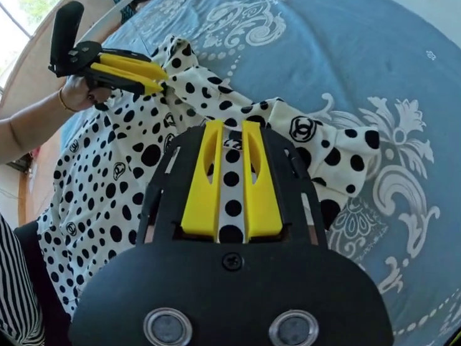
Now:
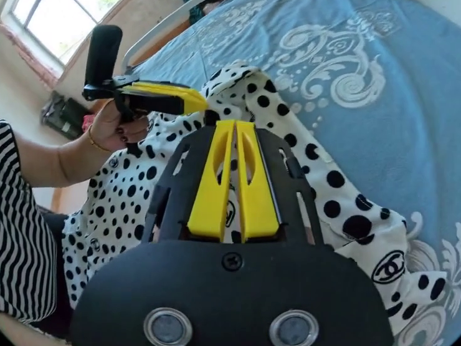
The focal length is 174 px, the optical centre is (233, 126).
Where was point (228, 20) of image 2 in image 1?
[162, 10]
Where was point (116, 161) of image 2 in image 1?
[77, 144]
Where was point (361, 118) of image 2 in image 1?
[269, 49]
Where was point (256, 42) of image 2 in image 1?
[188, 21]
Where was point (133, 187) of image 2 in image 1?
[98, 157]
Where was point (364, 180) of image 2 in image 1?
[277, 83]
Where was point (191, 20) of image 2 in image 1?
[123, 20]
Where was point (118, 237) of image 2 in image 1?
[92, 208]
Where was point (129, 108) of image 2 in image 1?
moved
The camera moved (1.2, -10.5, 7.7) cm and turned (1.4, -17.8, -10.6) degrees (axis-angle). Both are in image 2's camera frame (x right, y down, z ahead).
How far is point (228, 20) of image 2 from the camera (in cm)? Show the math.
In image 1: (162, 10)
Lens distortion: too large to triangulate
Estimated depth ≈ 57.0 cm
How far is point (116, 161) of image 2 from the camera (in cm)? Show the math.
In image 1: (77, 144)
Lens distortion: too large to triangulate
Estimated depth ≈ 41.0 cm
